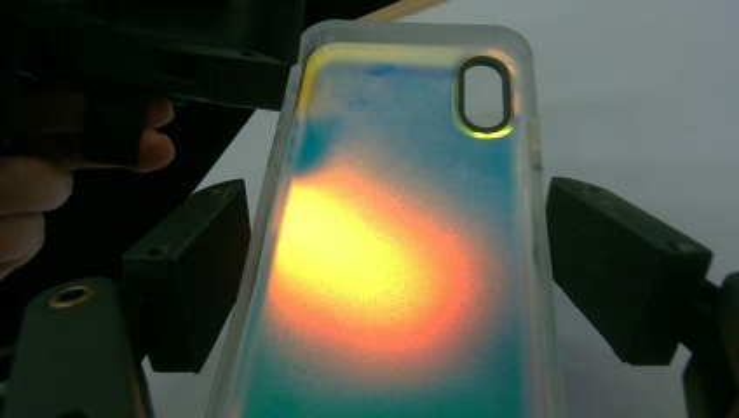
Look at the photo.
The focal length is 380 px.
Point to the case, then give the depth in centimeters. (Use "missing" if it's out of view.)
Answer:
393,262, 8 cm
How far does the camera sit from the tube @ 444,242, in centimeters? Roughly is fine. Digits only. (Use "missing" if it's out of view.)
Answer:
missing
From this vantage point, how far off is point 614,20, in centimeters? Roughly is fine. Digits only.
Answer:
22
